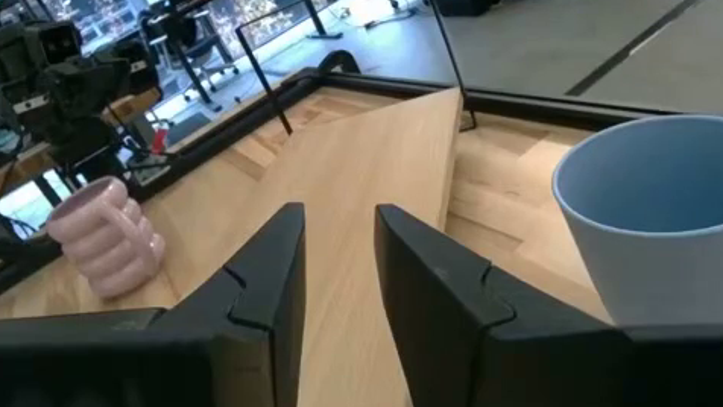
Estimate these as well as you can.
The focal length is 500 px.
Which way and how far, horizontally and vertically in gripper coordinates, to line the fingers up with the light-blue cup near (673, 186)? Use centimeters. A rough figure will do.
It's 16 cm to the right and 4 cm down in the gripper's frame.
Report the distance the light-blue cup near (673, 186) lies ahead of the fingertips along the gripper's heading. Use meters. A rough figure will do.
I'd say 0.11 m.
